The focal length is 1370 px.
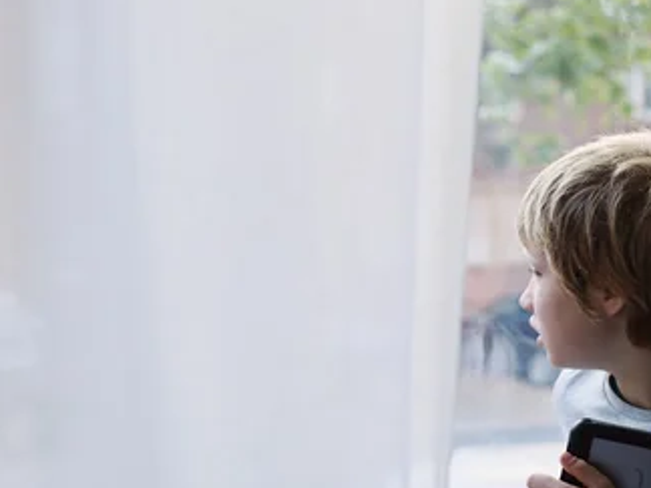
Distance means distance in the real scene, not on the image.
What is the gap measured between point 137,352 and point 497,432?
716mm

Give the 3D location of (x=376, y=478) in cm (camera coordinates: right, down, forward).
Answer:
(4, 19, 110)

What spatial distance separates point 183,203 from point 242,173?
5 centimetres

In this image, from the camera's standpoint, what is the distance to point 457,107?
1140 millimetres

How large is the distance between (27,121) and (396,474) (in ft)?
1.33

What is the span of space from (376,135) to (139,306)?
237 mm

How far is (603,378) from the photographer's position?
151 centimetres

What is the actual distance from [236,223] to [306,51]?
0.47 feet

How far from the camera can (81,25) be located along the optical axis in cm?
98

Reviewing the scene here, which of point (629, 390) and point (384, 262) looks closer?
point (384, 262)

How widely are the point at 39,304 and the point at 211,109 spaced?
192 millimetres

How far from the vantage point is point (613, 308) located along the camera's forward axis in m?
1.39

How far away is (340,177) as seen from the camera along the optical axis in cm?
108

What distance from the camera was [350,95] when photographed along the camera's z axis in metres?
1.08

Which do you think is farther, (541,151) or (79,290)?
(541,151)

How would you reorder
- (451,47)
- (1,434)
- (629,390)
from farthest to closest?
(629,390), (451,47), (1,434)

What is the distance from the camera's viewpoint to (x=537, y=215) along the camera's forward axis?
1.39 meters

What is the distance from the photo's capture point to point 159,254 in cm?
101

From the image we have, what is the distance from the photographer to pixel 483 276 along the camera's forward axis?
161 cm

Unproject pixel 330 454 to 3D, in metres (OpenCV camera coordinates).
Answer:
(0.00, 0.17, 1.08)

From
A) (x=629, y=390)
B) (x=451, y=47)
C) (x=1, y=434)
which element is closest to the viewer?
(x=1, y=434)

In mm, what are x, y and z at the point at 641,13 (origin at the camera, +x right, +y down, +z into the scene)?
(413, -302, 1767)

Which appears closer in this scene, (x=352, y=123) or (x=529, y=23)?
(x=352, y=123)
